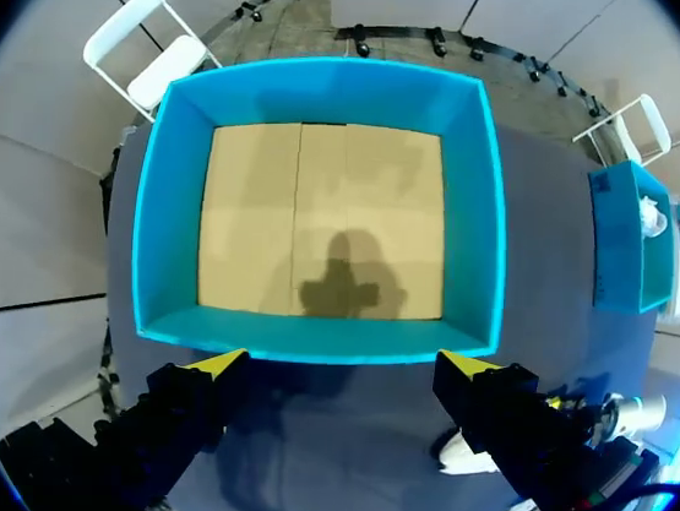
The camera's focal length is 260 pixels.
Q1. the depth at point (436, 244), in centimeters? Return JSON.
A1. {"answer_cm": 34.8}

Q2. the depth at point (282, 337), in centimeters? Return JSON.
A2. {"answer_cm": 25.2}

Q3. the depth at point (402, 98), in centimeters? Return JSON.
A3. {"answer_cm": 27.1}

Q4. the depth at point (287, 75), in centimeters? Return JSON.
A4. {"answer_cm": 23.3}

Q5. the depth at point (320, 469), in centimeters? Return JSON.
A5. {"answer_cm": 34.3}

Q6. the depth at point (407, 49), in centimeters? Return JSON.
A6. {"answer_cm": 116.3}

